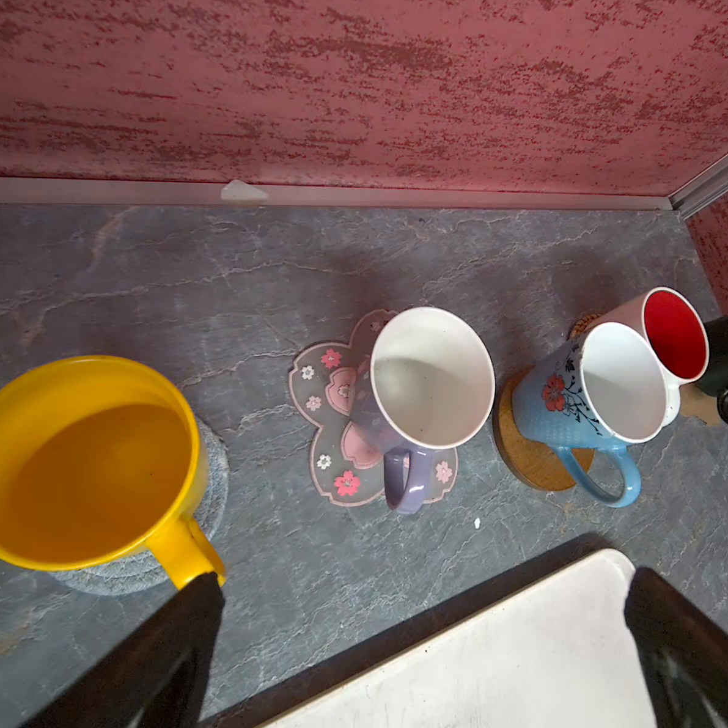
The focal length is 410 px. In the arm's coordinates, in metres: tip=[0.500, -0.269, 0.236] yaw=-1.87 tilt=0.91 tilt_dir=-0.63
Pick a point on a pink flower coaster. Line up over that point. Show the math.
Pink flower coaster: at (324, 413)
Where the gripper would land: (299, 553)
Offset right in the image ~ 0.007 m
Offset up in the image ~ 0.091 m
Image right, in the arm's axes = (cos(yaw), sin(yaw)) = (cos(-1.87), sin(-1.87)) = (-0.295, -0.956)
Image up, in the arm's axes = (-sin(yaw), cos(yaw)) = (0.956, -0.295)
Move = offset right * image right + offset up * image up = 0.007 * (-0.295, -0.956) + 0.091 * (0.956, -0.295) = (0.085, -0.034) m
Target = tip + move = (0.500, -0.269) + (0.085, -0.034) = (0.585, -0.303) m
Length of the move = sqrt(0.085**2 + (-0.034)**2) = 0.092 m
Lined up already (within 0.02 m)? 0.092 >= 0.02, so no
